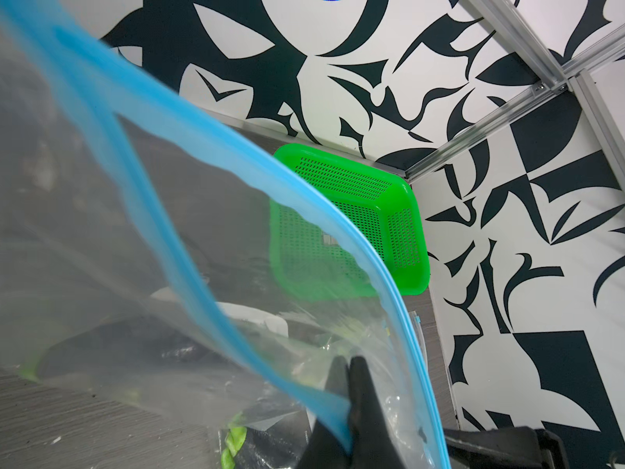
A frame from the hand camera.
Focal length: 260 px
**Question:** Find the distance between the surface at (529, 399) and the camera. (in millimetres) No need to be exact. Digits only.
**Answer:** 529

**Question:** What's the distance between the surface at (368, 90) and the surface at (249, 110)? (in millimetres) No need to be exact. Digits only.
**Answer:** 242

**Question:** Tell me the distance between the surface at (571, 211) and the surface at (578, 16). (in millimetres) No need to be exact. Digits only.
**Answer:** 327

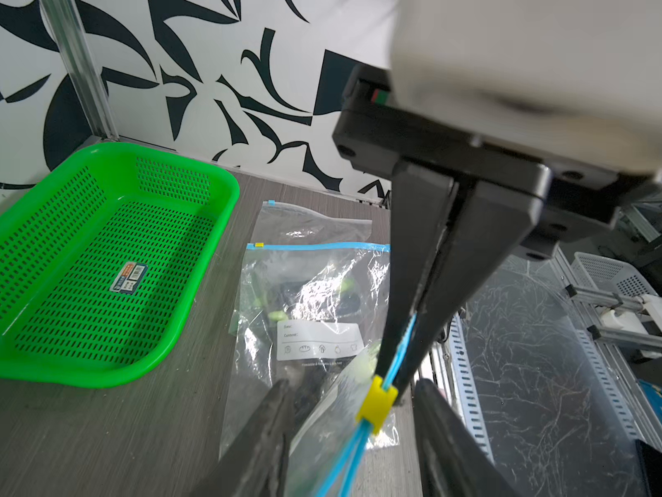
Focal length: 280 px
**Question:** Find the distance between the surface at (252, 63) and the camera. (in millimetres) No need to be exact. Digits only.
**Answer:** 575

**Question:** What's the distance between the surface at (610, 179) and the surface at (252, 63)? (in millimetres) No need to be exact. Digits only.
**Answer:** 649

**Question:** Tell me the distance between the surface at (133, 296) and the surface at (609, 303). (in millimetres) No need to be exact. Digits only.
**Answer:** 1104

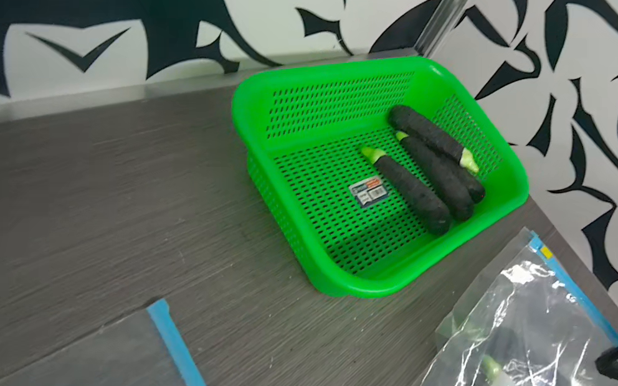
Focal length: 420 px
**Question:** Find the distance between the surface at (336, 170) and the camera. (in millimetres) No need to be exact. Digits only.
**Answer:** 555

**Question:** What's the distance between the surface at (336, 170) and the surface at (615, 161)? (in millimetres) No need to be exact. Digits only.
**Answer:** 483

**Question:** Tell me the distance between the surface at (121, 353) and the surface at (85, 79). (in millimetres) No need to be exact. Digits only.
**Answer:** 270

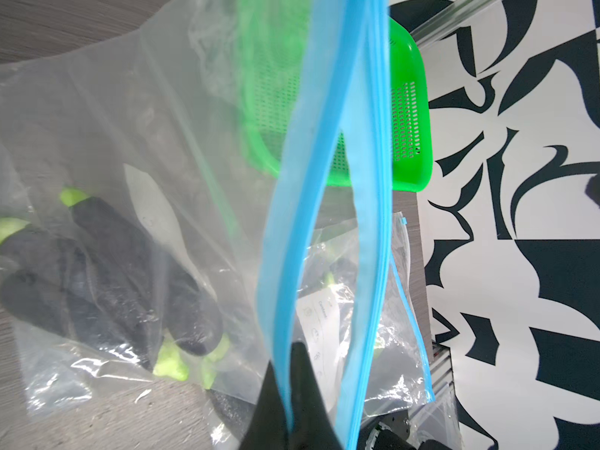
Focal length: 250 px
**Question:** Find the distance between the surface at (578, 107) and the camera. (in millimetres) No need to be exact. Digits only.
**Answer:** 452

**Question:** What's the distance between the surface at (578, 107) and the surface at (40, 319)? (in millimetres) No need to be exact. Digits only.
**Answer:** 783

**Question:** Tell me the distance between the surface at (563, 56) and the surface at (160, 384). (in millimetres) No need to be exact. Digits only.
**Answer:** 771

